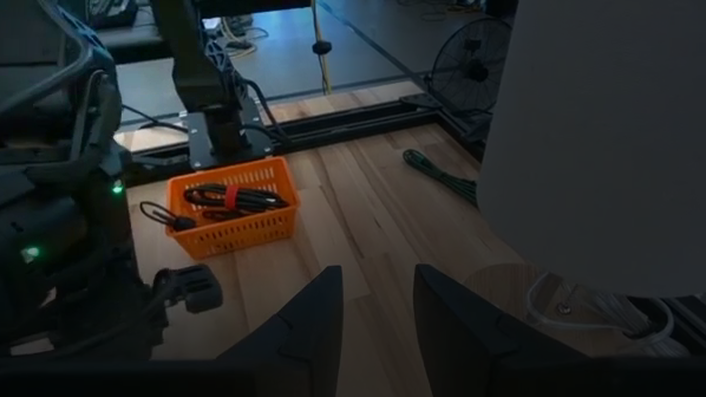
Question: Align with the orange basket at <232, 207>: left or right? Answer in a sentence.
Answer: The answer is left.

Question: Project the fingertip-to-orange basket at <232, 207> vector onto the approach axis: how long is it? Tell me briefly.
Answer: Looks like 0.350 m.

